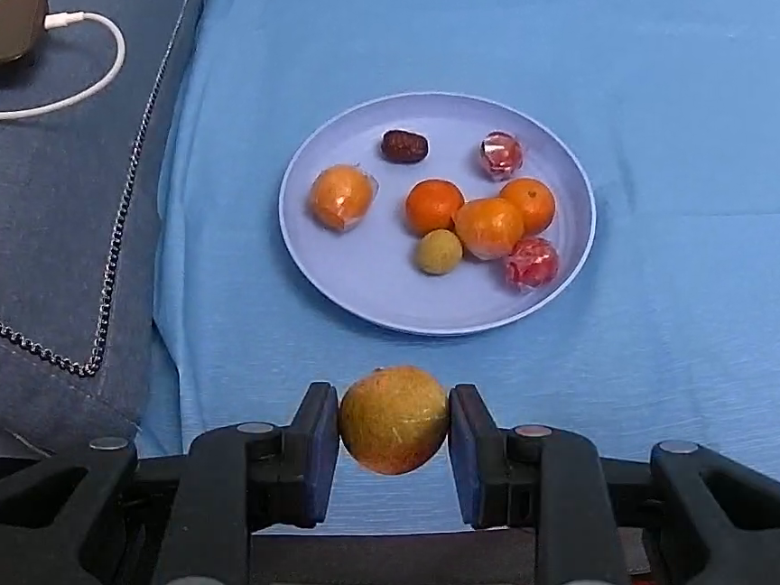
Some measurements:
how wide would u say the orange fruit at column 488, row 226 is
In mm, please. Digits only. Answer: 39
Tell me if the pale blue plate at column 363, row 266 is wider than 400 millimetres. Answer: No.
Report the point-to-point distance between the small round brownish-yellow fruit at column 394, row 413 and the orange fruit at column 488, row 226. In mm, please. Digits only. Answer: 268
